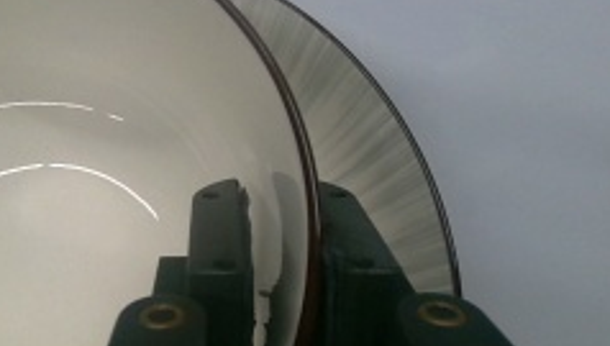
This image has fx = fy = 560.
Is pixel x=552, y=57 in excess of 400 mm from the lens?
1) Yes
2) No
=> 2)
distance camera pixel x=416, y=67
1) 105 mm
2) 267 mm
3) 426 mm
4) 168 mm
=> 4)
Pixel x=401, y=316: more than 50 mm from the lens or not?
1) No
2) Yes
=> 2)
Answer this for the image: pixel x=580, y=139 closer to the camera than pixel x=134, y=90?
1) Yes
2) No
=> 2)
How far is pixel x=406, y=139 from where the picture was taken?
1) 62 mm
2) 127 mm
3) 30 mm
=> 2)
